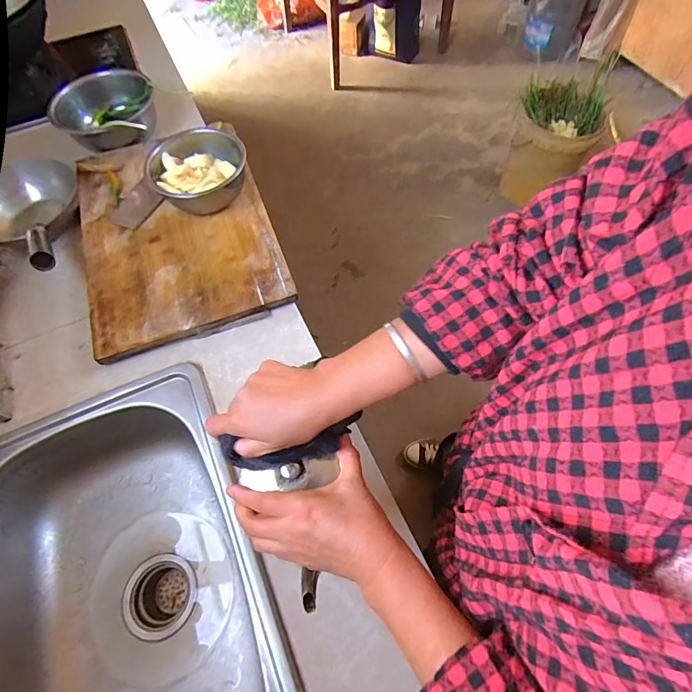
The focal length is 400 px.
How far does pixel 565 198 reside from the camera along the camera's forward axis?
254 mm

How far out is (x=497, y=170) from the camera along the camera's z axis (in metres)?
1.747

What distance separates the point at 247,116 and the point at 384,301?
1312mm

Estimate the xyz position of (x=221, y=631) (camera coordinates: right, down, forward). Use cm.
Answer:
(-17.9, 41.2, 58.4)

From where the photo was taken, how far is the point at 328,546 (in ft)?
1.088

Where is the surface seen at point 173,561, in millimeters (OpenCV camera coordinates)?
(-269, 337, 631)

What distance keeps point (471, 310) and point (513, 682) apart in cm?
24.0

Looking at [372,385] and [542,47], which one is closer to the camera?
[372,385]

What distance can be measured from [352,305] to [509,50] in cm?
164.9

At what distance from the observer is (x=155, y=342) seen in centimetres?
60.0

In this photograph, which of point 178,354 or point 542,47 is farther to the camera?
point 542,47

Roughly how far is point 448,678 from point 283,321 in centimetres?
48.0

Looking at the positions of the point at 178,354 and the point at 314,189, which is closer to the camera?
the point at 178,354

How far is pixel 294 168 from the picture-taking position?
1.620 m

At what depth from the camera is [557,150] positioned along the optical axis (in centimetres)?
139.7

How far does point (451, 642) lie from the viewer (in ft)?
0.895

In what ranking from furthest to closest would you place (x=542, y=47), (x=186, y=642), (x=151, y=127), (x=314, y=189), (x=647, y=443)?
1. (x=542, y=47)
2. (x=314, y=189)
3. (x=151, y=127)
4. (x=186, y=642)
5. (x=647, y=443)

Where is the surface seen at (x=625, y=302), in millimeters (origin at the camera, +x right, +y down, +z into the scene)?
(146, -23, 206)

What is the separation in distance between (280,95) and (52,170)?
1599 millimetres

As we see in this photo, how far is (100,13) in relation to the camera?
0.968 m

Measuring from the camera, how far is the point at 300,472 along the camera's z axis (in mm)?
374

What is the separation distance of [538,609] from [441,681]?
97mm

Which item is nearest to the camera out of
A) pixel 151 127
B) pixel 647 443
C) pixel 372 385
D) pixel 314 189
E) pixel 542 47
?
pixel 647 443
